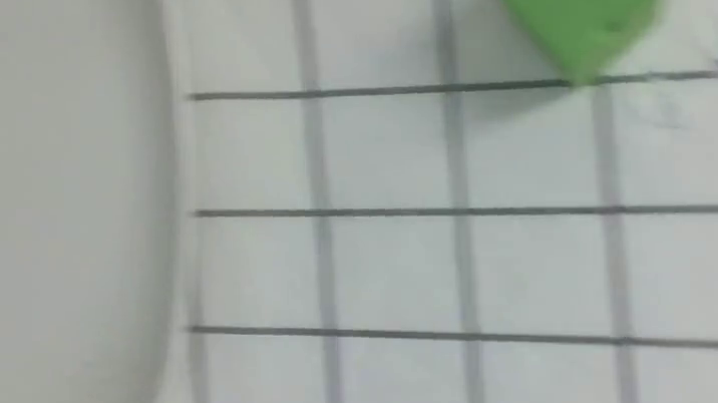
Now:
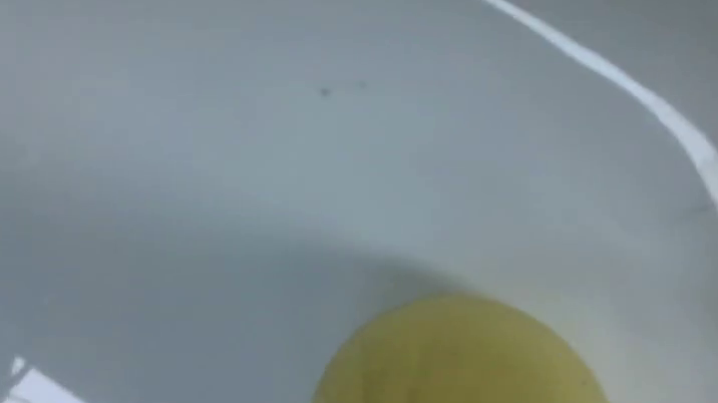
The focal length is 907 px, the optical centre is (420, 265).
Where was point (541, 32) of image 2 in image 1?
out of view
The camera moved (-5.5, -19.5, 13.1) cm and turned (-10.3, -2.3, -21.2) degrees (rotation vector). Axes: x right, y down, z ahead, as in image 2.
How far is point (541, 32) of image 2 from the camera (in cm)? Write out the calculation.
In image 1: out of view, so can't triangulate
Estimated depth ≈ 16.5 cm
